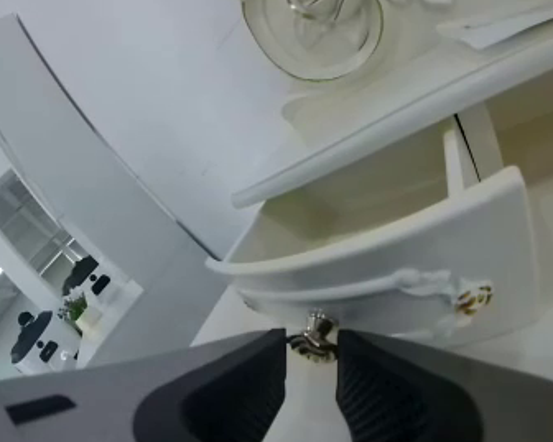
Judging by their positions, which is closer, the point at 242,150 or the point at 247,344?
the point at 247,344

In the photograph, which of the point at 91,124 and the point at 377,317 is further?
the point at 91,124

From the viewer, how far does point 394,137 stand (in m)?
0.092

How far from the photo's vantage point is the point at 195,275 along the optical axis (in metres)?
0.886

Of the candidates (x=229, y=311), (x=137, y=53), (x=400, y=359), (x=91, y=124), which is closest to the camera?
(x=400, y=359)

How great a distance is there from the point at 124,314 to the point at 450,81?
0.915m

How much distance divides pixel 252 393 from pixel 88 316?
131.8cm

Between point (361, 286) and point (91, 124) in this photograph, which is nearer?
point (361, 286)

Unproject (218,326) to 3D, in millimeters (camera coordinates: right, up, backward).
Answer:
(-67, -118, -270)

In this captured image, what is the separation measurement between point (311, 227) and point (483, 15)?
0.700 ft

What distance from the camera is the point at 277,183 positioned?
142 millimetres

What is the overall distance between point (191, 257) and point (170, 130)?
501mm

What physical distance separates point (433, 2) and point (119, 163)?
3.044 feet

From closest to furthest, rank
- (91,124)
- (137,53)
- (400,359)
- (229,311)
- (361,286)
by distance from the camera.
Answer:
(400,359) < (361,286) < (229,311) < (137,53) < (91,124)

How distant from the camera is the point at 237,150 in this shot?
456 mm

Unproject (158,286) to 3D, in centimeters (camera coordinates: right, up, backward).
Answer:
(-39.5, -22.0, -79.9)

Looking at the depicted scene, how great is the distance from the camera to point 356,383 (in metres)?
0.088

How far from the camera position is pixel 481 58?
0.209 feet

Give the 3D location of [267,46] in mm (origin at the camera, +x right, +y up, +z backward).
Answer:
(-12, 165, -206)

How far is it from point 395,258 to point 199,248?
35.49 inches

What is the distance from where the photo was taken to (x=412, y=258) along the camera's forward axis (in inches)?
3.13

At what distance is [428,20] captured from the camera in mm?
133

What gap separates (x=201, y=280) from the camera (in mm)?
897
